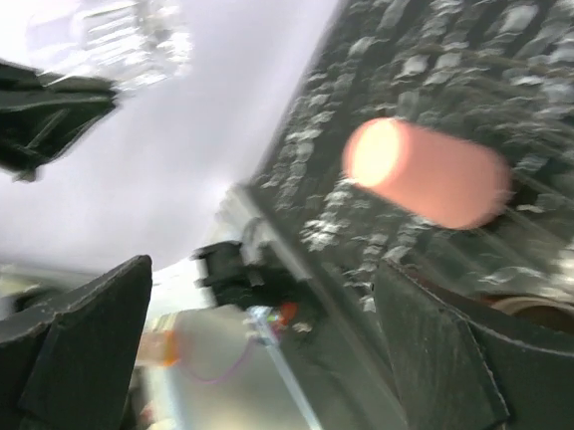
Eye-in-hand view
**quick one: does the tumbler move right or left to get to the cup?**
right

**To get to the cup, does the tumbler need to travel up or down in the frame?**
down

**Is advancing the gripper 30 cm enough to take its fingertips past the cup? Write 1 for yes and 0 for no.**
1

